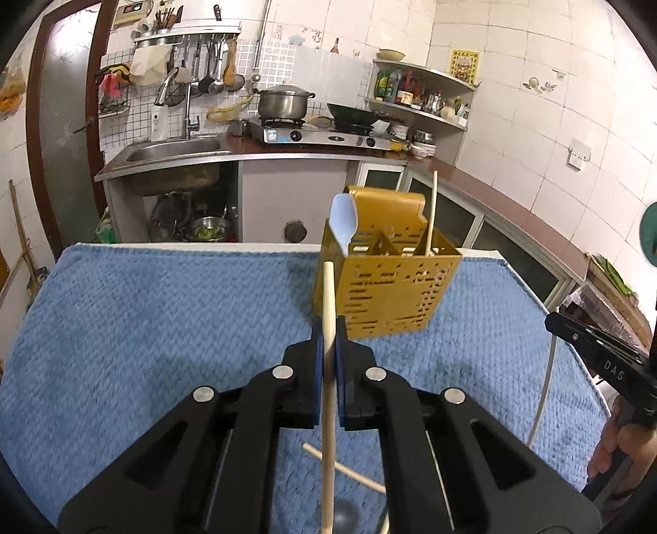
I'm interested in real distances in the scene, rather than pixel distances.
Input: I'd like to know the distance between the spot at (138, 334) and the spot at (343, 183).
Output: 119.2 centimetres
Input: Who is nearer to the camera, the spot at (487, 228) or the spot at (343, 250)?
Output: the spot at (343, 250)
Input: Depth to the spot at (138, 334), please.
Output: 24.0 centimetres
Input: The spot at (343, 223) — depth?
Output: 27.5 centimetres
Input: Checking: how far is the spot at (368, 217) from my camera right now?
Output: 28.9 centimetres
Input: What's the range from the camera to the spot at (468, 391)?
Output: 25.7 centimetres
